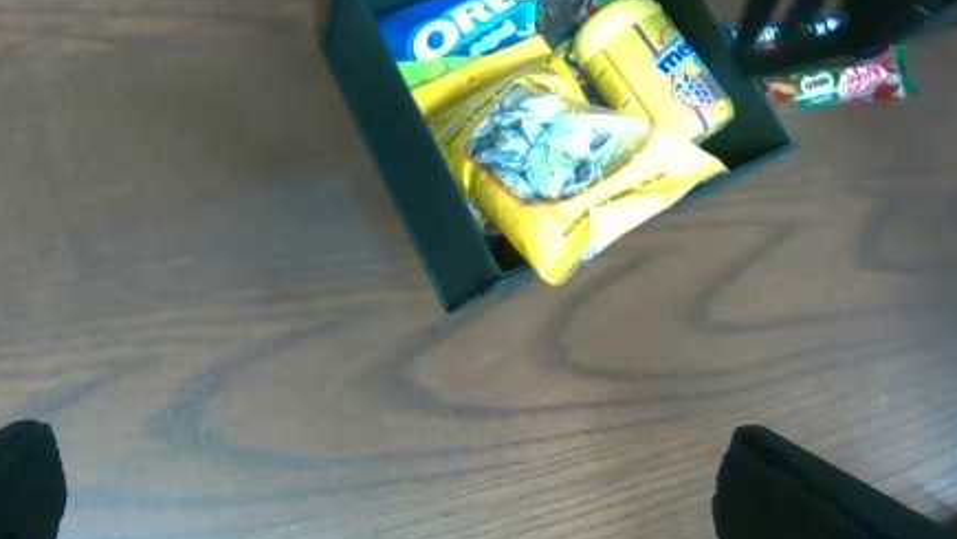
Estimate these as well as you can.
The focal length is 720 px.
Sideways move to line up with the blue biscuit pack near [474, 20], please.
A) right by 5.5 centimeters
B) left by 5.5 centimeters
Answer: A)
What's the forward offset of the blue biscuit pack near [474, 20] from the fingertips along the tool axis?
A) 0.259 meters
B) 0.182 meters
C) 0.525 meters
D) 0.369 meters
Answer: D)
